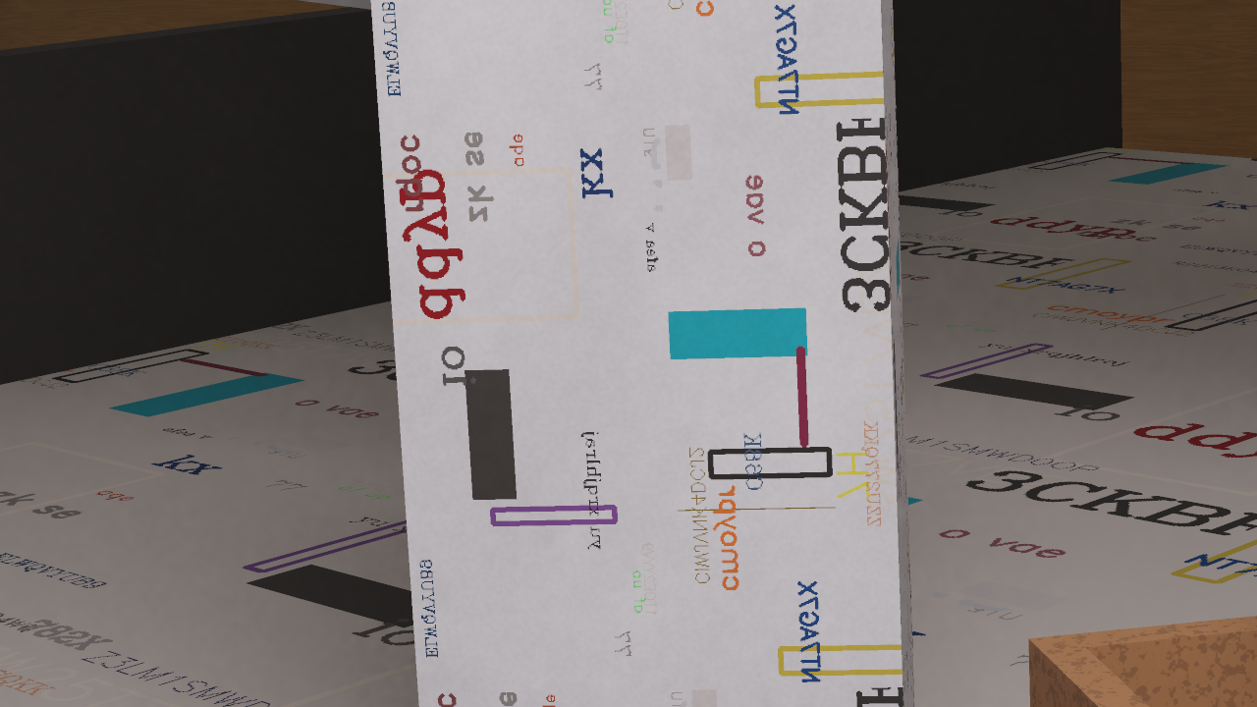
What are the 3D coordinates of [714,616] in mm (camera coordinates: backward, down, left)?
(-425, 39, -13)

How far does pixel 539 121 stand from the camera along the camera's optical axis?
1.352ft

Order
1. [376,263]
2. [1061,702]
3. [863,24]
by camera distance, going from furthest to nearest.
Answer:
[376,263] > [863,24] > [1061,702]

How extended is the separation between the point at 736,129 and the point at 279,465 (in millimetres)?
423

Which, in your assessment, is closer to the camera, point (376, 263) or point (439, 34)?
point (439, 34)

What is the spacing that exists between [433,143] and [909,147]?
84.9cm

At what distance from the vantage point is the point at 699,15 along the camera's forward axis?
16.00 inches

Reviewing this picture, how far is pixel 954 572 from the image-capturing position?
0.674 m

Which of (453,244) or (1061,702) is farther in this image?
(453,244)

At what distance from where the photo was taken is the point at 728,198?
41.1cm

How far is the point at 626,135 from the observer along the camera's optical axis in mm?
411

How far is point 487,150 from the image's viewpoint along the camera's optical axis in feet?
1.358

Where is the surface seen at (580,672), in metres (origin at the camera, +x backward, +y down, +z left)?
(-0.429, 0.048, 0.007)

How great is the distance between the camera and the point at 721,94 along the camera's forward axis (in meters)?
0.408

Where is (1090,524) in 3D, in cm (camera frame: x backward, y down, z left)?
(-70.9, 4.2, -11.4)

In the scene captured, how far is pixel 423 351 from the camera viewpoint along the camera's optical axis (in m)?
0.421

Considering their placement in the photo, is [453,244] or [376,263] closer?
[453,244]

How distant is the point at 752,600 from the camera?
16.68 inches

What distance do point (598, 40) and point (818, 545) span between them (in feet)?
0.264

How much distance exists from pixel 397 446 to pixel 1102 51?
608 mm

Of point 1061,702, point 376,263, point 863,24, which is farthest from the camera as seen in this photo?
point 376,263

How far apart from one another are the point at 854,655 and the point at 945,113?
858mm

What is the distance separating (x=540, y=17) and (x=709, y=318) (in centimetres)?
5.0
